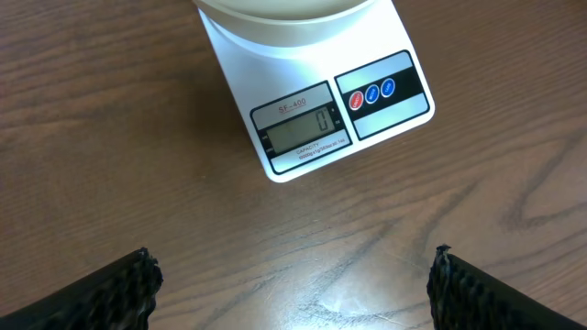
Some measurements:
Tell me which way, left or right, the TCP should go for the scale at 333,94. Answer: It's right for the scale at 333,94.
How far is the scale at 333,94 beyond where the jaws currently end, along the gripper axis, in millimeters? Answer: 167 mm along the approach axis.
